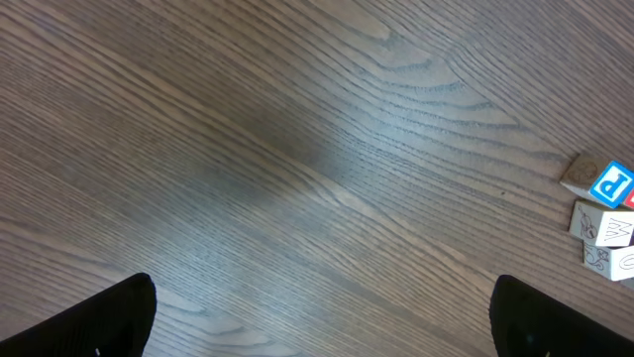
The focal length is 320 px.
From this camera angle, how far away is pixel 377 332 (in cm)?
30.7

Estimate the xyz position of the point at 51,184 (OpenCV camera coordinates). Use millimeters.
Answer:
(-214, 4, 255)

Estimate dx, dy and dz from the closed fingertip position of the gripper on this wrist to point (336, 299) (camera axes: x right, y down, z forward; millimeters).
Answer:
(18, 77, 201)

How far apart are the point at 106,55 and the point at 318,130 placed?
166mm

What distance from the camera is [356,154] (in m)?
0.263

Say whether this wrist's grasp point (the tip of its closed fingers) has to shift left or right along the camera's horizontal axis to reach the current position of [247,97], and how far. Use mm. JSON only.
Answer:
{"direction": "left", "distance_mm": 54}

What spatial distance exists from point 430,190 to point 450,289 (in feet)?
0.328

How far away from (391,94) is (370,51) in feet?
0.121

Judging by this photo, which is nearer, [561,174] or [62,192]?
[62,192]

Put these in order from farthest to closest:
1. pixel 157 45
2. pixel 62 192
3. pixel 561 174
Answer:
pixel 561 174 → pixel 62 192 → pixel 157 45

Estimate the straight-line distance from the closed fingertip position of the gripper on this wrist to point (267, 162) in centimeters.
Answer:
17.7

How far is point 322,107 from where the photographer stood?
0.829 ft

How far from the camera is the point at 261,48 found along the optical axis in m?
0.239

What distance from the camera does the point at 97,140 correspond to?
0.815 ft

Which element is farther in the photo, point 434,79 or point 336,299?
point 336,299

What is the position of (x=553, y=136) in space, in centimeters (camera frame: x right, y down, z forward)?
(19.9, -3.6, 27.0)

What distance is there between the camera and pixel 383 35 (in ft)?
0.795

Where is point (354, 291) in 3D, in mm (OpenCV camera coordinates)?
(33, 102, 294)

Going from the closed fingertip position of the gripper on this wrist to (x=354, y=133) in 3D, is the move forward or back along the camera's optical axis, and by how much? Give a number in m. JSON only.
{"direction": "forward", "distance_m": 0.164}

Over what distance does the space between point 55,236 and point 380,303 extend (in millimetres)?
288

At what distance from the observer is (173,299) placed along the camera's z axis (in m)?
0.286

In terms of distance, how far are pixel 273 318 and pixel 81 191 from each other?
0.196 m

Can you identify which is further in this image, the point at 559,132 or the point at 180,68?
the point at 559,132

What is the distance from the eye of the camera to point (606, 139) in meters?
0.273

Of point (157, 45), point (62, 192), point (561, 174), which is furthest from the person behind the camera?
point (561, 174)

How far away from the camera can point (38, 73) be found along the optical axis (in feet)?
0.770

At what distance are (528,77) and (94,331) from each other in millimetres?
309
